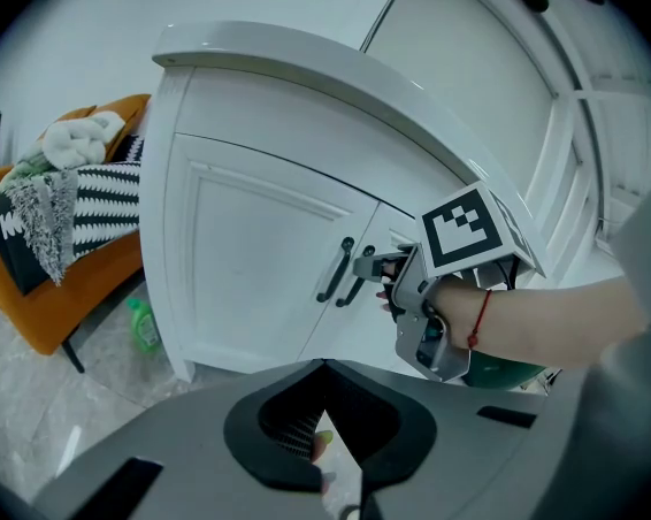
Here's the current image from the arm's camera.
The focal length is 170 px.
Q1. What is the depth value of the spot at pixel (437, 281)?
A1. It's about 120 millimetres away.

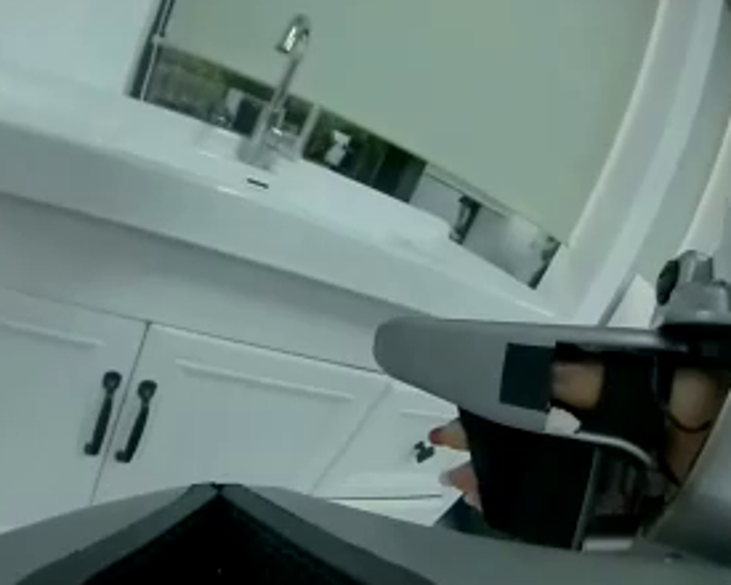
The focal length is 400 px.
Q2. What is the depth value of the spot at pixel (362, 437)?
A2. It's about 526 millimetres away.

